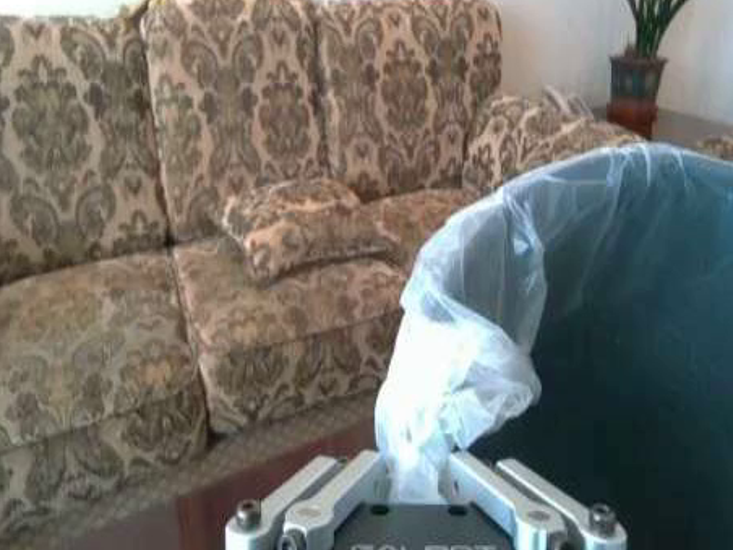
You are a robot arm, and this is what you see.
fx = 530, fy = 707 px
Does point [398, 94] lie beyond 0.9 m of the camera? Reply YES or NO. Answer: YES
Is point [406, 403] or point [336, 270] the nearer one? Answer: point [406, 403]
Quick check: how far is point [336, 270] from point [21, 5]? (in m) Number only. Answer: 1.17
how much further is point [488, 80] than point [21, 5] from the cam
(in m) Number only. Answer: 0.39
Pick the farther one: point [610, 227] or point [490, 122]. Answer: point [490, 122]
